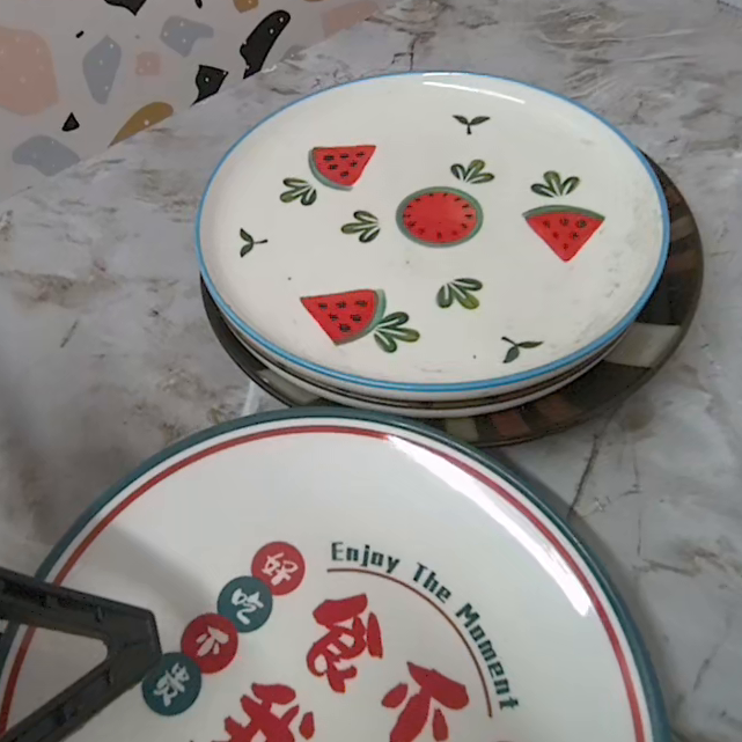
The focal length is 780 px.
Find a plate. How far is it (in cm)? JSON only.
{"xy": [432, 221], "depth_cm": 35.9}
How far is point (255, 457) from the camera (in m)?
0.281
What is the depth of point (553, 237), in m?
0.346
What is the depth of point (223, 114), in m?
0.490
